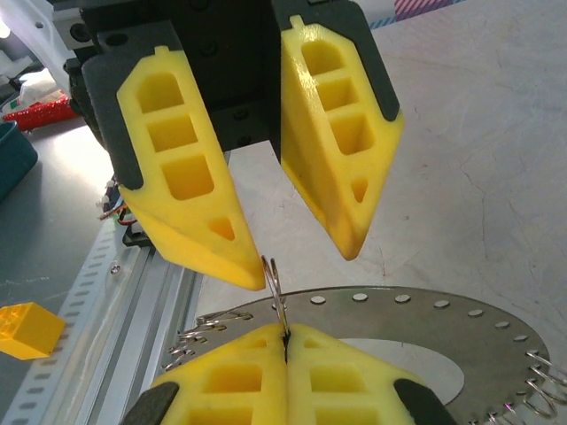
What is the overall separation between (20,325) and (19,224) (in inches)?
9.95

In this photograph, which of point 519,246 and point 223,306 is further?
point 223,306

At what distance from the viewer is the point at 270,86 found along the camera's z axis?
0.123 metres

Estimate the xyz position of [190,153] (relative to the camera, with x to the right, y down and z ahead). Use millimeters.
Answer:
(-22, -15, 84)

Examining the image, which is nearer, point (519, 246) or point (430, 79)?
point (519, 246)

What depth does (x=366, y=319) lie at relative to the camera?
0.380ft

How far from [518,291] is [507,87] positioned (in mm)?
227

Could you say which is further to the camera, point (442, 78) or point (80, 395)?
point (442, 78)

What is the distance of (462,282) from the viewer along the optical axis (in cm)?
22.5

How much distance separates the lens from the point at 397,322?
116mm

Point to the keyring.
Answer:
(280,302)

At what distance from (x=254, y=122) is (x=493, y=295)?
18.2 cm

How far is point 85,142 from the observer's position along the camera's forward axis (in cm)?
57.9

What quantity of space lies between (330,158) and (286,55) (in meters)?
0.033

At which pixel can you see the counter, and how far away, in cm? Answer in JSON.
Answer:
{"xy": [478, 133], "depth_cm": 30.9}

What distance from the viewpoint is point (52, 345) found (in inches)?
11.65

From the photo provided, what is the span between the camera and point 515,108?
31.4 cm

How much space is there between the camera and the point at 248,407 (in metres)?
0.057

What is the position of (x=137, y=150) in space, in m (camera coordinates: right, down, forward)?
(-0.034, -0.015, 0.083)
